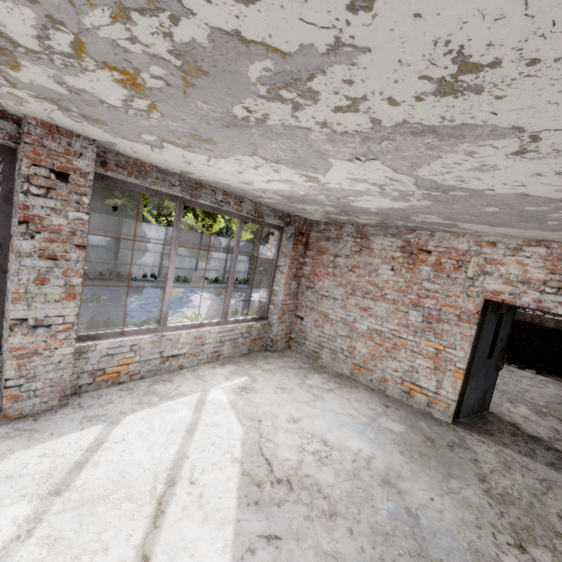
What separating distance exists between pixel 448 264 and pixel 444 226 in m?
0.85

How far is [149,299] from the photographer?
45.6 ft

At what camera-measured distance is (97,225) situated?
1628 cm

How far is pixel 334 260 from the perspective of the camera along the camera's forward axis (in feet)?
20.6

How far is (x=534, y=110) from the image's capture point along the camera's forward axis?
1.28 metres

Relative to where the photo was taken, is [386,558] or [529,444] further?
[529,444]

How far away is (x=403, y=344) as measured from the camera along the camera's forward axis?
532 cm

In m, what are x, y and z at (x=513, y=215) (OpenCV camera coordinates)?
(2.55, -0.72, 3.08)

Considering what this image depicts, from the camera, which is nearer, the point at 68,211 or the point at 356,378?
the point at 68,211

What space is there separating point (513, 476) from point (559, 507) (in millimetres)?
470

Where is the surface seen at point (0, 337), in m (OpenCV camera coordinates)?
(-3.11, 0.63, 3.11)

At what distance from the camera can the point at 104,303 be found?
11953 millimetres

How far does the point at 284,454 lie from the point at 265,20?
3.81 m

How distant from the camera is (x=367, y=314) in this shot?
5.77m

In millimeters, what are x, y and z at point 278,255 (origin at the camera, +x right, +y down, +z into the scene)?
(-51, -578, 6492)

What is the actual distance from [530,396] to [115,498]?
8739 mm

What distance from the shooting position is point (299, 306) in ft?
22.4

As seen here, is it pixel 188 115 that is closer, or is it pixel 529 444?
pixel 188 115

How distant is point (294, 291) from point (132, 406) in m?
4.04

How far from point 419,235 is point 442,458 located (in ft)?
11.7

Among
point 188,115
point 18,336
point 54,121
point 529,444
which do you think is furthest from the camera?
point 529,444

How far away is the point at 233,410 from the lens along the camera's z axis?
403 centimetres

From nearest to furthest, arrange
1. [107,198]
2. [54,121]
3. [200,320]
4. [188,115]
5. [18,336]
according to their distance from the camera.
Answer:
[188,115]
[54,121]
[18,336]
[200,320]
[107,198]
